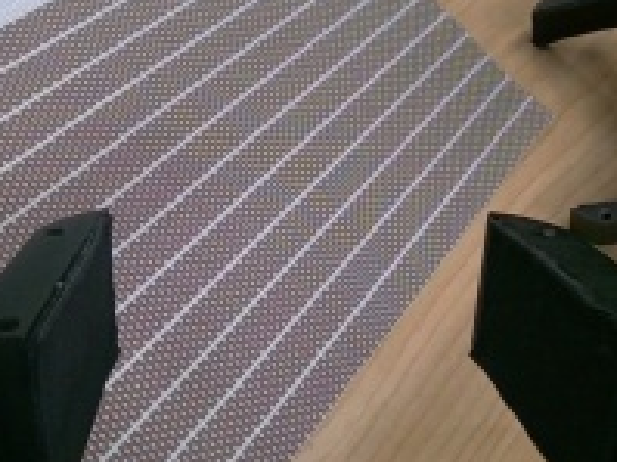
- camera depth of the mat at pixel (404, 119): 259 mm.
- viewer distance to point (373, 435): 205 mm.
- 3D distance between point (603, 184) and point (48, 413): 277 mm.
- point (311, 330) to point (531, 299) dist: 121 mm.
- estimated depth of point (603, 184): 299 mm.
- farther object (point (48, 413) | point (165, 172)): Point (165, 172).
